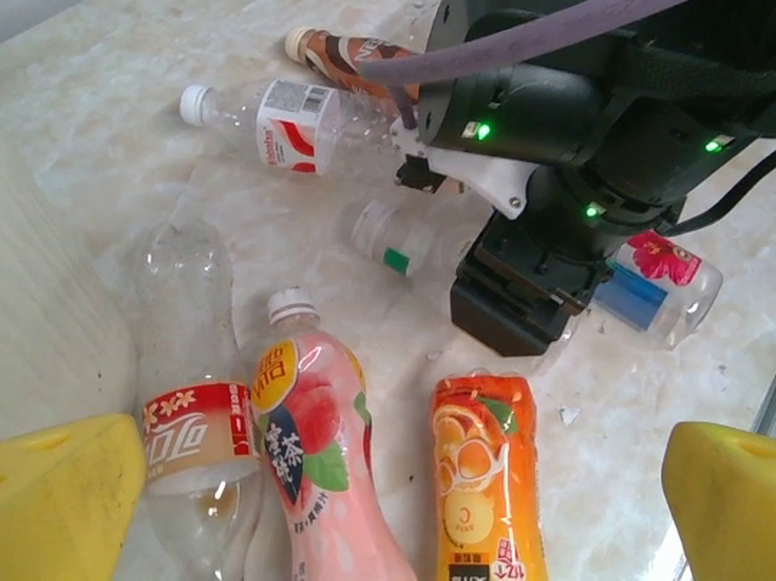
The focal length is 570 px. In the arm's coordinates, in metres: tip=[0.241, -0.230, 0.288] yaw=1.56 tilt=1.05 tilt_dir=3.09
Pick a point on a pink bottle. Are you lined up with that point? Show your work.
Pink bottle: pixel (309, 454)
Where the gripper would land, going straight down: (371, 559)
Offset right in the image ≈ -0.035 m
Offset up in the image ≈ 0.047 m
Image right, in the arm's axes = (cos(yaw), sin(yaw)) = (cos(1.56), sin(1.56)) = (0.011, 1.000)
Image up, in the arm's axes = (-sin(yaw), cos(yaw)) = (-1.000, 0.011)
Move = offset right × image right + offset up × image up = -0.035 × (0.011, 1.000) + 0.047 × (-1.000, 0.011) = (-0.047, -0.034) m
Goal = tip + move = (0.241, -0.230) + (-0.047, -0.034) = (0.194, -0.264) m
Distance to move = √((-0.047)² + (-0.034)²) = 0.058 m
Lined up (within 0.02 m)? 0.058 ≥ 0.02, so no
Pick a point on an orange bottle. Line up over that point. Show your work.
Orange bottle: pixel (485, 481)
Where the gripper would land, going straight down: (371, 559)
Offset right in the image ≈ 0.059 m
Offset up in the image ≈ 0.038 m
Image right, in the arm's axes = (cos(yaw), sin(yaw)) = (cos(1.56), sin(1.56)) = (0.011, 1.000)
Image up, in the arm's axes = (-sin(yaw), cos(yaw)) = (-1.000, 0.011)
Move = offset right × image right + offset up × image up = 0.059 × (0.011, 1.000) + 0.038 × (-1.000, 0.011) = (-0.037, 0.059) m
Goal = tip + move = (0.241, -0.230) + (-0.037, 0.059) = (0.204, -0.171) m
Distance to move = √((-0.037)² + 0.059²) = 0.070 m
Lined up before moving (within 0.02 m)? 0.070 ≥ 0.02, so no
